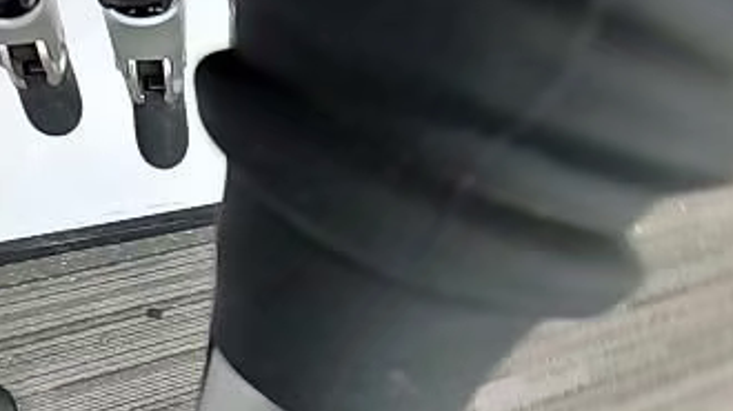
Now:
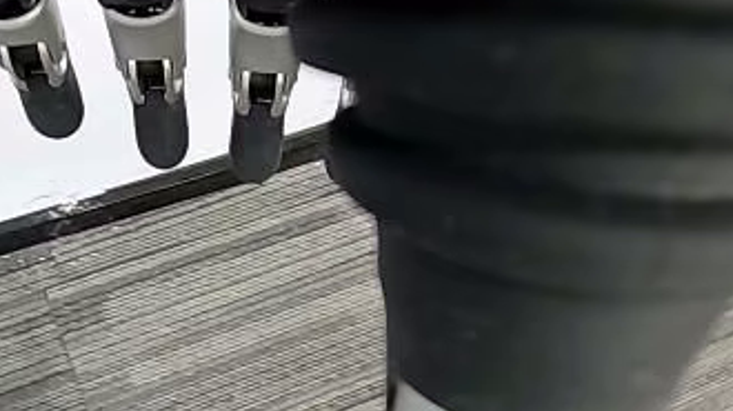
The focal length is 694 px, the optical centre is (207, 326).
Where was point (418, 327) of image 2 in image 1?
on the gripper
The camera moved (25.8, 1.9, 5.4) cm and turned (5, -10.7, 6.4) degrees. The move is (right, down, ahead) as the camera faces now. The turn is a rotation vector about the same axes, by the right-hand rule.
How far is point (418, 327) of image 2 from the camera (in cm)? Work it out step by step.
In image 1: it moves with the camera, so can't triangulate
Estimated depth ~ 6.8 cm
